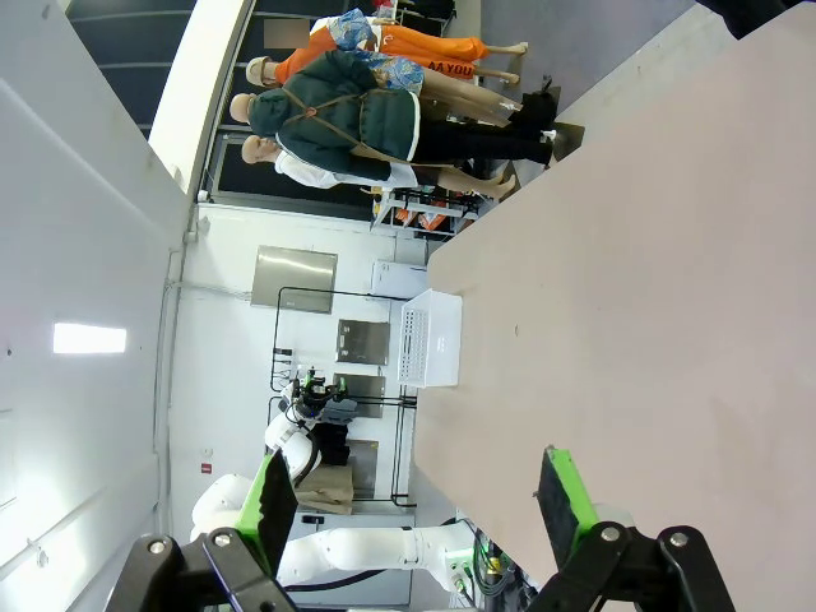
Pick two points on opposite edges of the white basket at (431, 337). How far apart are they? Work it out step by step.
Real size ≈ 20.6 cm
Edge pixels: (428, 387), (432, 290)
Apparent size = √((432 − 428)² + (387 − 290)²) = 97 px
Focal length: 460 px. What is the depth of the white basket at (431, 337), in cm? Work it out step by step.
Depth = focal length × real size / apparent size = 460 × 20.6 / 97 = 97.7 cm
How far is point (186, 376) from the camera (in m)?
3.93
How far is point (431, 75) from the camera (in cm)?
218.3
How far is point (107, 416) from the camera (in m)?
2.70
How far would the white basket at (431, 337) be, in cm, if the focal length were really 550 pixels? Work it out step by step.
Depth = focal length × real size / apparent size = 550 × 20.6 / 97 = 116.8 cm
